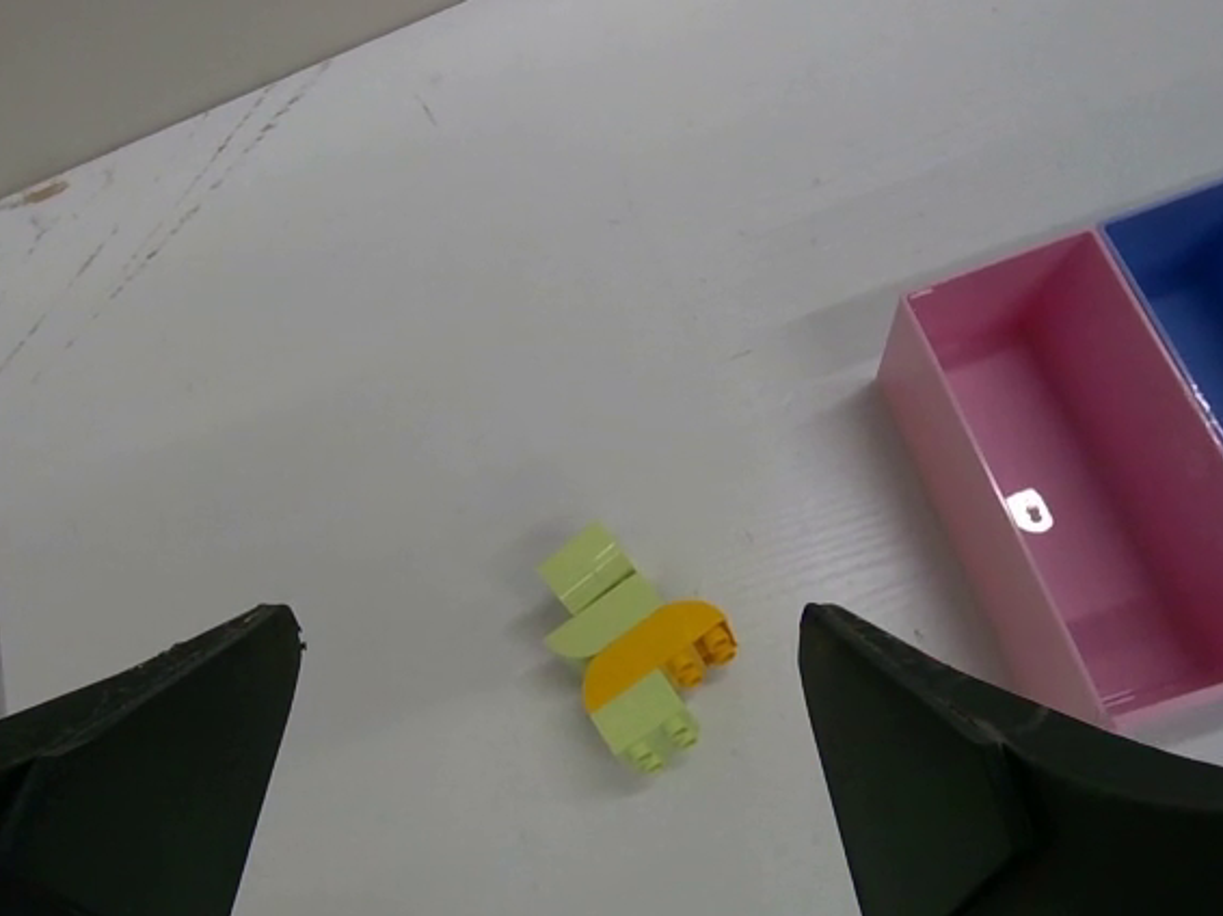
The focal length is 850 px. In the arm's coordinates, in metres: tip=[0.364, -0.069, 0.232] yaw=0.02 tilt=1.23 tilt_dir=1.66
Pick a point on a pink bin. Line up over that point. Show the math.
Pink bin: at (1055, 506)
Going straight down, the gripper lands at: (646, 725)
Error right in the image ~ 0.169 m
Error up in the image ~ 0.088 m
Image right, in the arm's axes = (cos(yaw), sin(yaw)) = (cos(0.02), sin(0.02)) = (1.000, 0.020)
Image up, in the arm's axes = (-sin(yaw), cos(yaw)) = (-0.020, 1.000)
Move = error right * image right + error up * image up = 0.169 * (1.000, 0.020) + 0.088 * (-0.020, 1.000) = (0.167, 0.091) m
Target = tip + move = (0.364, -0.069) + (0.167, 0.091) = (0.531, 0.022) m
Distance to move = sqrt(0.167**2 + 0.091**2) = 0.190 m
Lined up already (within 0.02 m)? 0.190 >= 0.02, so no
